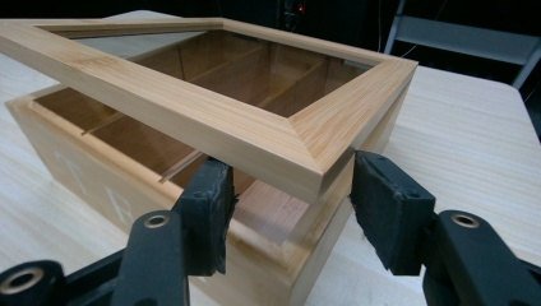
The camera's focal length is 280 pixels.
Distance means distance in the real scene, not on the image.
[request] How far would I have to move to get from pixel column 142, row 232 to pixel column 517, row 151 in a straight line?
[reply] 14.7 inches
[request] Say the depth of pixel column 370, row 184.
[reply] 3.2 inches
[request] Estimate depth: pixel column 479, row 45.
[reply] 63.7 inches
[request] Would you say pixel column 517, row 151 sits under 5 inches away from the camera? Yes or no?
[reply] no
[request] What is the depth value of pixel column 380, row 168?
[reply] 3.2 inches
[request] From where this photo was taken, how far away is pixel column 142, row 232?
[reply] 2.4 inches
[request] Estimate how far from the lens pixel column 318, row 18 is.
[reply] 82.0 inches
